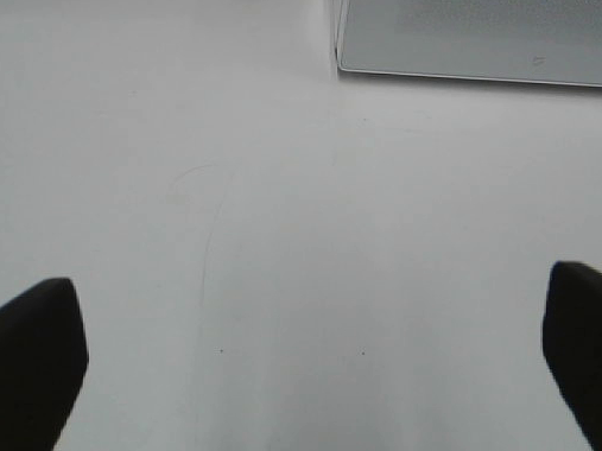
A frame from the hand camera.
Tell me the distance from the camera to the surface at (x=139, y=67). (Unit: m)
0.535 meters.
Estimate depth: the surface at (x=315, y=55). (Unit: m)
0.552 meters.
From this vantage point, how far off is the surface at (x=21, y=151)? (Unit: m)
0.470 meters.
